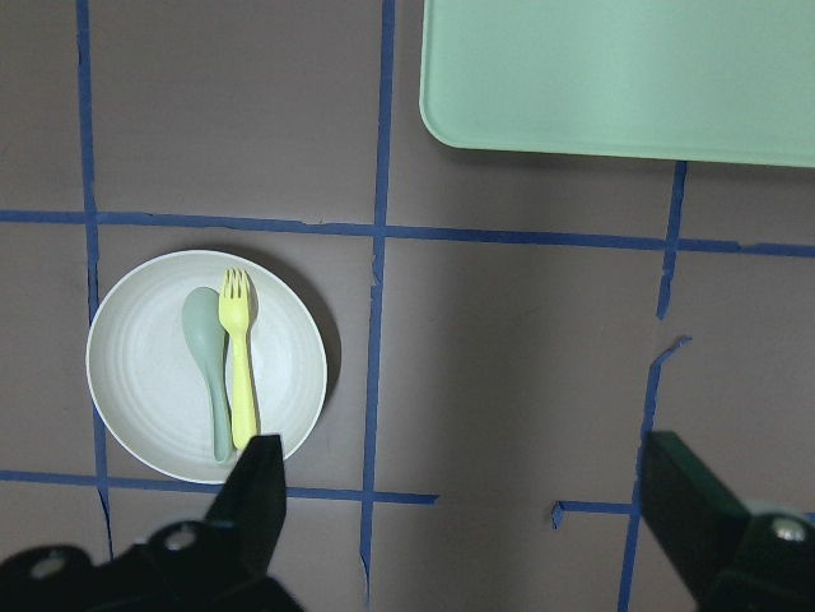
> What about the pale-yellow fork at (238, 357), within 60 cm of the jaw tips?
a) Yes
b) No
a
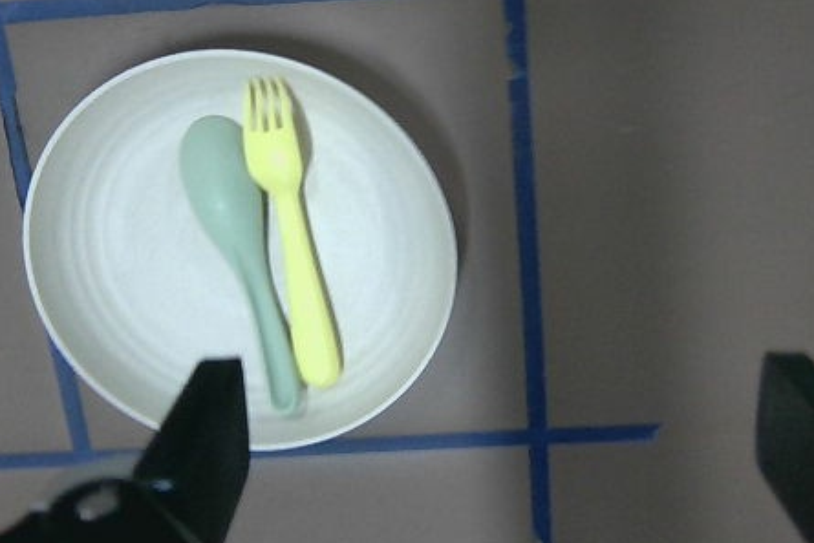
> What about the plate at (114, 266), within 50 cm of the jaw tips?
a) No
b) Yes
b
